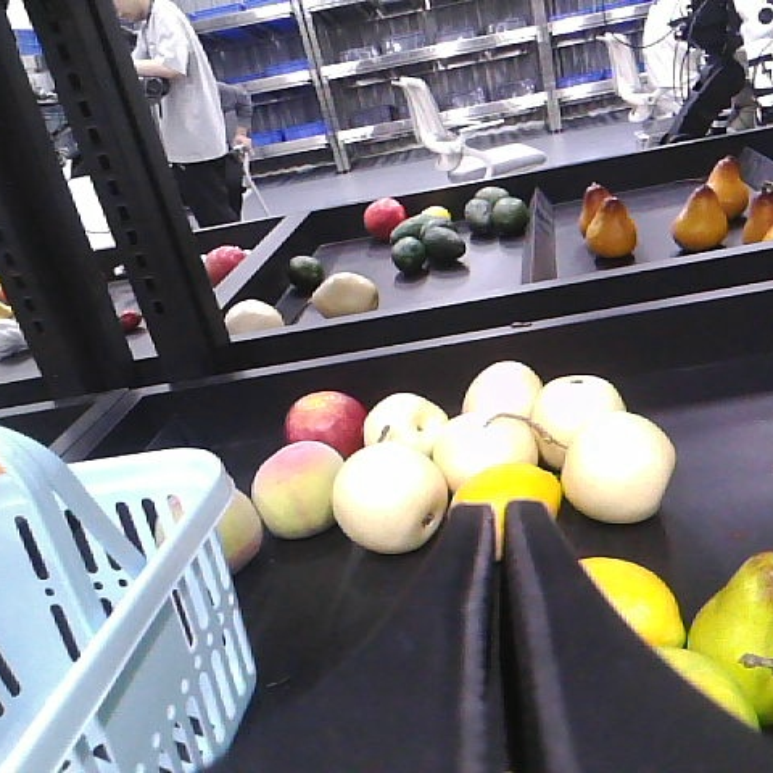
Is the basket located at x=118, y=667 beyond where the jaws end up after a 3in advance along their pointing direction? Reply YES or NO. YES.
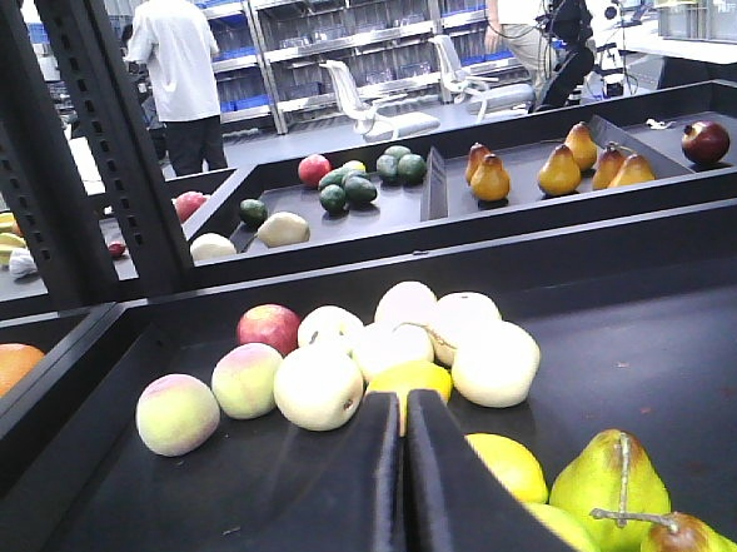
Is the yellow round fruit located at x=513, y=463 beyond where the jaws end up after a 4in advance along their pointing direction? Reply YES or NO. YES.
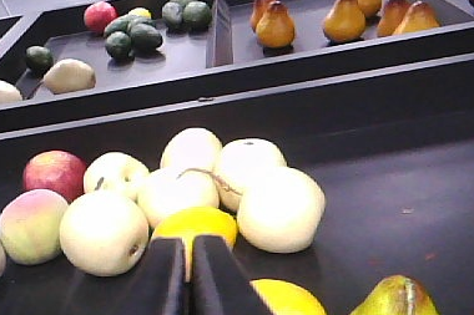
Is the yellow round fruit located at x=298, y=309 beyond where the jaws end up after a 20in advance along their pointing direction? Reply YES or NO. NO.
